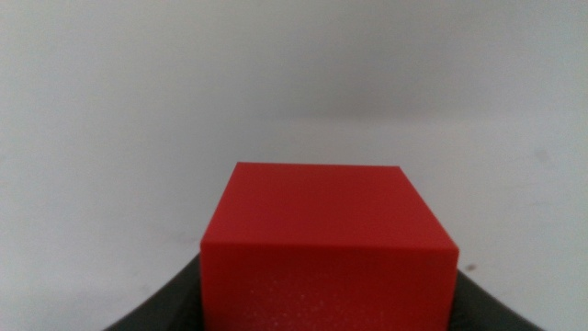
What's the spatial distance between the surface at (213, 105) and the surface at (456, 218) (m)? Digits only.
0.117
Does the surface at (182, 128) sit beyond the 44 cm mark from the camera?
no
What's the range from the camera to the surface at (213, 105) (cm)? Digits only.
18.1
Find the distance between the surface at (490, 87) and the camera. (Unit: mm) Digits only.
169
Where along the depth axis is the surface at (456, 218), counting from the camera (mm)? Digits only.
182
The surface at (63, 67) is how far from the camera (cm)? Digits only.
18.3
